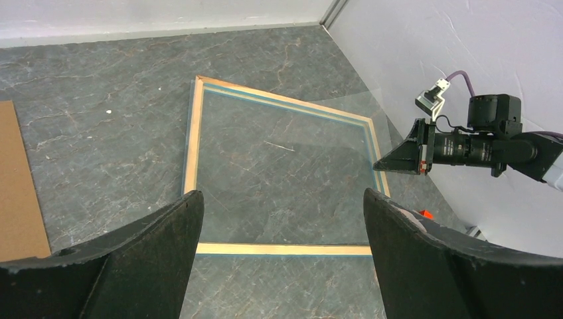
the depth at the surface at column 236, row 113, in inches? The depth is 22.8 inches.
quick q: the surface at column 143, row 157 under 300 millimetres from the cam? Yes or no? No
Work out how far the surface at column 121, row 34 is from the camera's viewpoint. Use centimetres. I'd estimate 54.6 centimetres.
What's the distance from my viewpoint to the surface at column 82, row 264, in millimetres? Roughly 61 millimetres from the viewpoint.
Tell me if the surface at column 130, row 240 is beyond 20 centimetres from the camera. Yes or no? No
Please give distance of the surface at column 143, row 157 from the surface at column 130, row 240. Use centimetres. Best guess: 42.4 centimetres.
